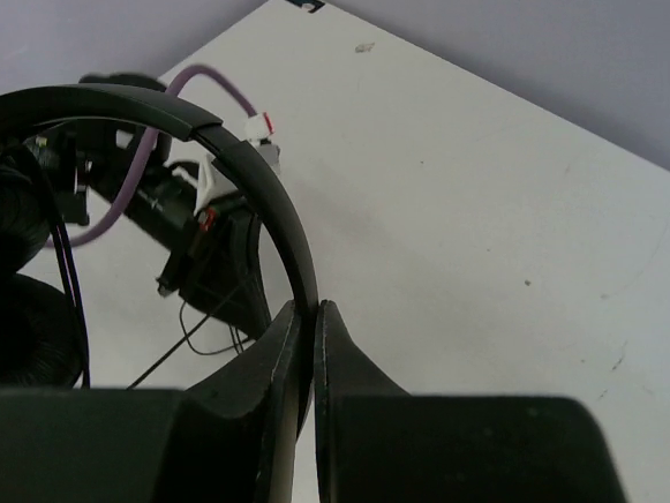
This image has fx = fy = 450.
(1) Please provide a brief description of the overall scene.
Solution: A dark gripper reaches in from the bottom of the view, close to a curved black band with dark, padded parts at the left. Behind it, a dark mechanical device with a purple cable rests on or above a white surface marked with a few small specks and scuffs. A plain greyish area lies beyond the edges of the surface.
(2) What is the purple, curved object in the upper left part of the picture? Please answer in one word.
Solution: Cable
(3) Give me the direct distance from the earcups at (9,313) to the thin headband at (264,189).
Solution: 13.1 cm
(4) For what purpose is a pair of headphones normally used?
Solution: Listening to audio
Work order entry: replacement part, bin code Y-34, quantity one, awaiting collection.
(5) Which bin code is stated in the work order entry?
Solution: Bin code Y-34
